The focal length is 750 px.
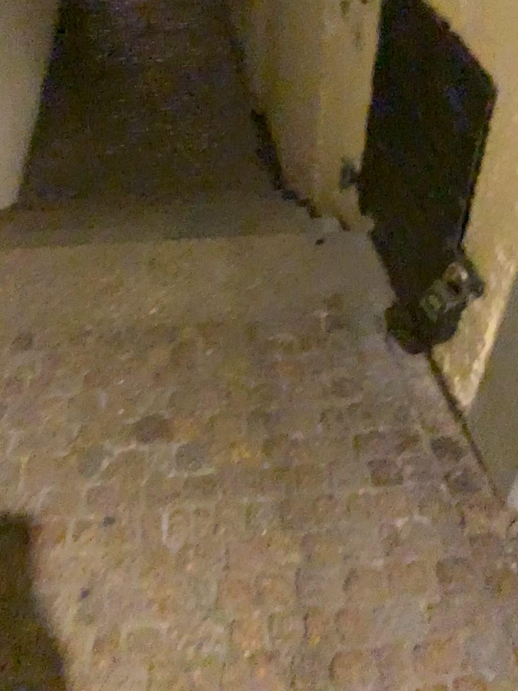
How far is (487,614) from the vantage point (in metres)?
1.26

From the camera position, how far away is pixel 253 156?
398 centimetres

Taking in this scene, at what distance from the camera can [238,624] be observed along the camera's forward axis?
1248 mm

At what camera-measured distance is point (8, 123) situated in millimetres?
3499

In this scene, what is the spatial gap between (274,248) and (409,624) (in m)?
1.02

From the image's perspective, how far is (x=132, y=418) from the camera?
1.55m

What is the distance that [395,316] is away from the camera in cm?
174

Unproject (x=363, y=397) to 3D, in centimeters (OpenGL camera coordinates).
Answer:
(22, -11, -159)

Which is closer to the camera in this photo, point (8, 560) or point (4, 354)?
point (8, 560)

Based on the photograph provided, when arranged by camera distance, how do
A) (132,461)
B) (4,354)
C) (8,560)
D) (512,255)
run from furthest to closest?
(4,354)
(132,461)
(8,560)
(512,255)

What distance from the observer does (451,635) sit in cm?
124

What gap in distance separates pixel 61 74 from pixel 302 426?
4.08m

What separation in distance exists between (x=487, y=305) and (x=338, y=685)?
69cm

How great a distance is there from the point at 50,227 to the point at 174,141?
6.80ft

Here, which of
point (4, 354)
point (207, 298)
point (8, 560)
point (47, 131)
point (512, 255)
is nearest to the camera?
point (512, 255)

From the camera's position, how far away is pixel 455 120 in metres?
1.42

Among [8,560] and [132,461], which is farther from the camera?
[132,461]

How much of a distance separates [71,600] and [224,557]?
0.88 feet

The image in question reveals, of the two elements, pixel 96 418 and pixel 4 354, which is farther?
pixel 4 354

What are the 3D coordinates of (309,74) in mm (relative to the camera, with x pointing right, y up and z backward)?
(197, 1046, -2841)

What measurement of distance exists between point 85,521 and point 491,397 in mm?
761

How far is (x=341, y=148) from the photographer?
234cm

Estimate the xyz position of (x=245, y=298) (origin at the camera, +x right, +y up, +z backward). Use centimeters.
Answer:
(-3, 12, -182)
